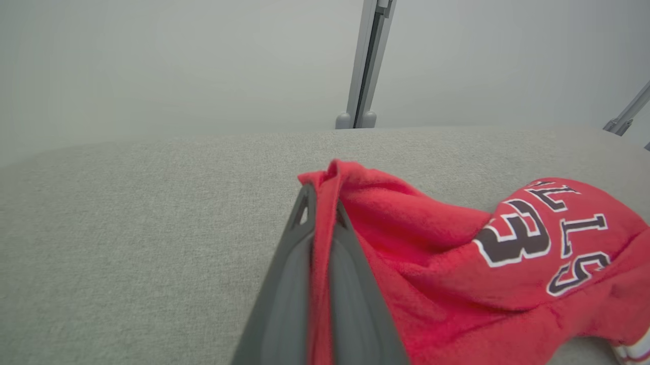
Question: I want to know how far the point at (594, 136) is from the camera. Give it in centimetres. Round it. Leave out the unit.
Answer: 44

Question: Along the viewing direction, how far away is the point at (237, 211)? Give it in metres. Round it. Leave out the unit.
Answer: 0.24

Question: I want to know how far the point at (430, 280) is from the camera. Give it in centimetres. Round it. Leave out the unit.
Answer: 14

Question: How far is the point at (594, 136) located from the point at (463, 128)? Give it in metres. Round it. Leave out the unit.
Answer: 0.27

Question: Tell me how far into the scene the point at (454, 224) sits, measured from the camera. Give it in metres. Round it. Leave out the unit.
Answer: 0.15

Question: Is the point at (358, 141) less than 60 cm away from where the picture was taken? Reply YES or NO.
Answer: YES

